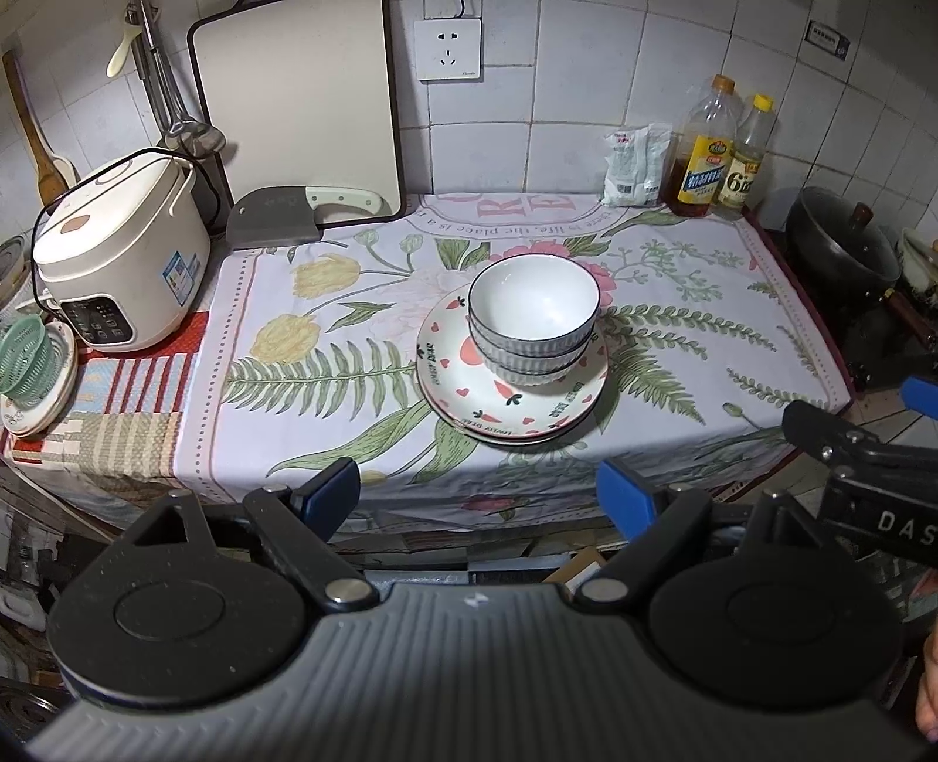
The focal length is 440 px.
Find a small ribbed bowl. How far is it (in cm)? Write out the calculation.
Pixel: (532, 305)
Edge pixels: (467, 299), (597, 310)
Apparent size = sqrt((597 - 467)**2 + (310 - 299)**2) = 130 px
Actual size ~ 12.3 cm
Distance = focal length * actual size / apparent size = 440 * 12.3 / 130 = 41.6 cm
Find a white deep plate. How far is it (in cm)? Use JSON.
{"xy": [454, 377], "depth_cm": 46.5}
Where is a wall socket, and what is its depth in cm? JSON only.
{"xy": [447, 46], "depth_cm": 46.7}
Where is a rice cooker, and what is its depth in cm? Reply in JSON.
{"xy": [122, 252], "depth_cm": 37.7}
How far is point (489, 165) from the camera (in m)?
0.65
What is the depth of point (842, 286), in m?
0.54
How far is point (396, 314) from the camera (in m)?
0.54
